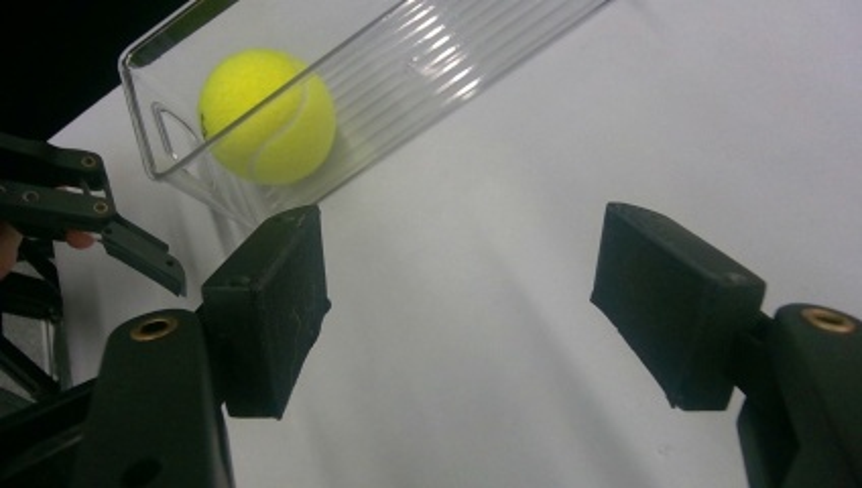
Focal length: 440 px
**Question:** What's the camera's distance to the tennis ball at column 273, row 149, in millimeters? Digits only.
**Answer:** 211

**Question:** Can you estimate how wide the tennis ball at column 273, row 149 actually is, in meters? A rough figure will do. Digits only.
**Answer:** 0.06

